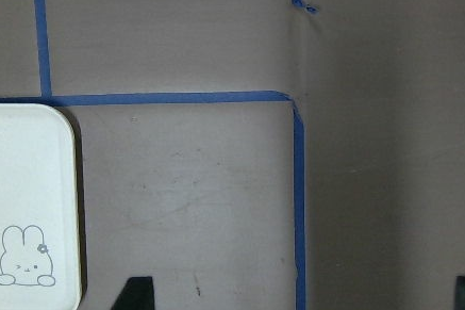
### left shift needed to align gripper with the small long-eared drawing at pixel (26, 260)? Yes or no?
Yes.

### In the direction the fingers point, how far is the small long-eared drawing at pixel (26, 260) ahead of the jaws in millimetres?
314 mm.

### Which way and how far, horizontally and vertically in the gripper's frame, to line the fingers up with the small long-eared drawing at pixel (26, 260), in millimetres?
Left 258 mm / down 130 mm.

